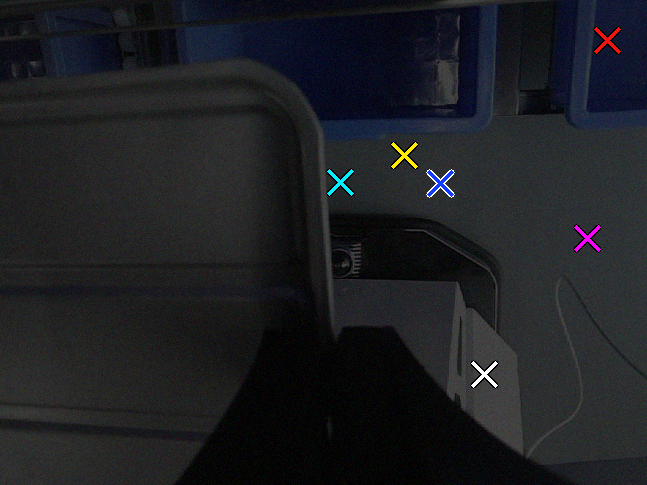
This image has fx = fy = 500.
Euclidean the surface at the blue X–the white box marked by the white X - 0.346 m
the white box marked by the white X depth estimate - 0.876 m
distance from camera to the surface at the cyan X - 1.086 m
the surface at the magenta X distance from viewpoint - 0.920 m
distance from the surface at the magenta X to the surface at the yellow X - 0.365 m
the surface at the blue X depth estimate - 0.918 m
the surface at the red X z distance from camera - 0.777 m
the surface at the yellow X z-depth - 0.955 m
